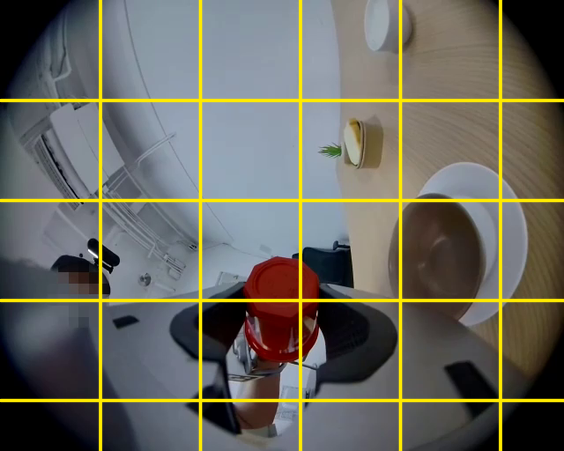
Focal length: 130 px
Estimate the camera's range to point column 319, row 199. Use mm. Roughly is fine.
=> 1139 mm.
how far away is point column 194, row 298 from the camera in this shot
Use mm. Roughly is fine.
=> 67 mm.
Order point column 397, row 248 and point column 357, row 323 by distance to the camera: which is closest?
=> Point column 357, row 323.
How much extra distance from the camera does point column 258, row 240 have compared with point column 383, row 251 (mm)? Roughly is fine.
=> 1703 mm.
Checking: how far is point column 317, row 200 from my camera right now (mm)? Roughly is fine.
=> 1149 mm.
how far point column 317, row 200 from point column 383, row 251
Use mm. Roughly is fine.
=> 957 mm.
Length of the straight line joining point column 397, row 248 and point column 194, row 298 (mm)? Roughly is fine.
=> 197 mm.
